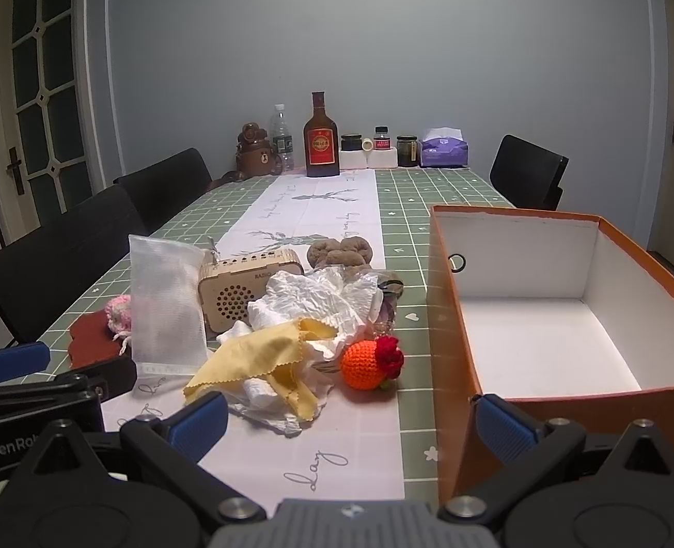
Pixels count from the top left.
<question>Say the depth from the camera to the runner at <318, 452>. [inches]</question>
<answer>around 8.7 inches</answer>
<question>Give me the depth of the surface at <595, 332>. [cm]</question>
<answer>around 30.5 centimetres</answer>
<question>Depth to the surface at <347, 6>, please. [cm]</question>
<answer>around 91.1 centimetres</answer>
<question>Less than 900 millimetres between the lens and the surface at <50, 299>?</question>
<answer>yes</answer>
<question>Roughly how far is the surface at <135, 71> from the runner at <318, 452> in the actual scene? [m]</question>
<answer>around 1.263 metres</answer>
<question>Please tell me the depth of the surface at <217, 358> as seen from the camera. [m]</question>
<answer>around 0.269 metres</answer>
